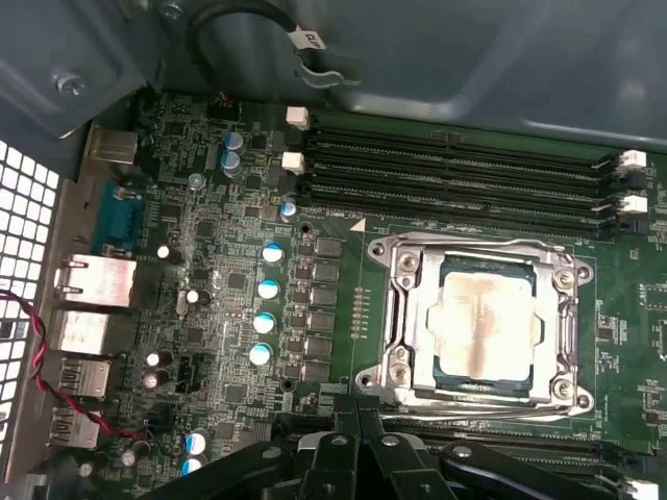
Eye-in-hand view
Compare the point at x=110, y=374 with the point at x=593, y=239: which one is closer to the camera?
point at x=110, y=374
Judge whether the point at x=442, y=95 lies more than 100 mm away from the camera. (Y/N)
Y
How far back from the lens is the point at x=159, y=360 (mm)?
158
